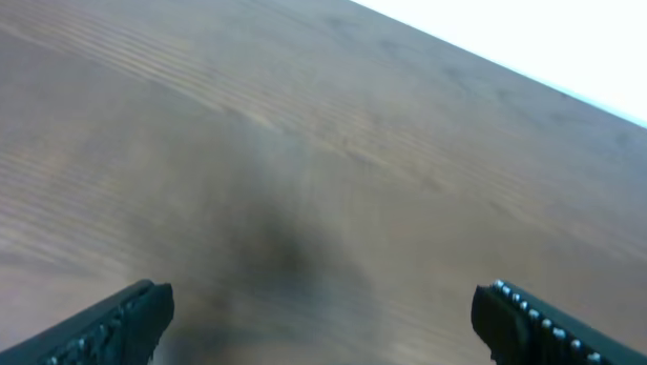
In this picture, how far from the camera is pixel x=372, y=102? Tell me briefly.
The z-distance from the camera to pixel x=372, y=102 is 0.42 m.
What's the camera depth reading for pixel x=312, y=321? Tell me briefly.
The estimated depth of pixel x=312, y=321 from the camera is 0.25 m.
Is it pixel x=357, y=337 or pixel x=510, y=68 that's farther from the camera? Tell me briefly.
Of the two, pixel x=357, y=337 and pixel x=510, y=68, the farther is pixel x=510, y=68.
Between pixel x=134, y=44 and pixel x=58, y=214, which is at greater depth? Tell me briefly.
Of the pair pixel x=134, y=44 and pixel x=58, y=214, the one farther out is pixel x=134, y=44.
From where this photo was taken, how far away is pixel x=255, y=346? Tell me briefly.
Along the camera's viewing axis, pixel x=255, y=346 is 0.23 m out.
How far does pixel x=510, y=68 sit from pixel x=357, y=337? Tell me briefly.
Measured point to point, pixel x=357, y=337 and pixel x=510, y=68 are 0.57 m apart.
